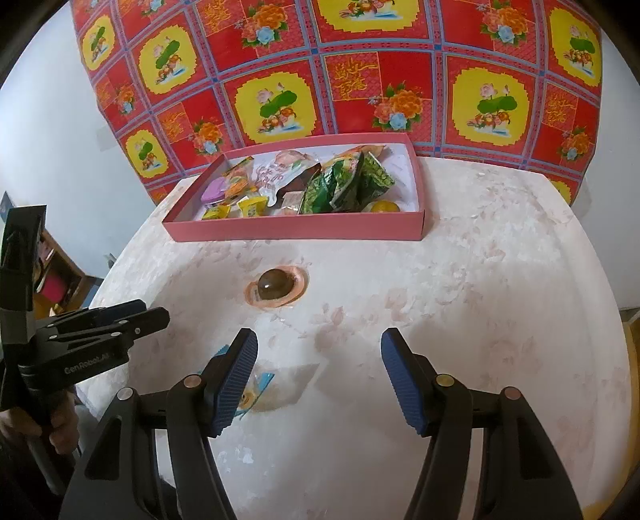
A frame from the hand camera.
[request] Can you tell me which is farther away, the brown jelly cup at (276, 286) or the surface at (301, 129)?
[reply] surface at (301, 129)
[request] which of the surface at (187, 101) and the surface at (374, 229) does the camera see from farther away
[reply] surface at (187, 101)
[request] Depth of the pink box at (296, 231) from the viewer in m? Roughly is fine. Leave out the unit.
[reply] 0.21
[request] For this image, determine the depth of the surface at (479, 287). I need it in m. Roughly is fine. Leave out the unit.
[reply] 0.16
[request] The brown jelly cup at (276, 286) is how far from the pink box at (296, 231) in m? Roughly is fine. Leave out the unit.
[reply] 0.06
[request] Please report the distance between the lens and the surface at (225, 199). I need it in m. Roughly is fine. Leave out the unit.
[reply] 0.27
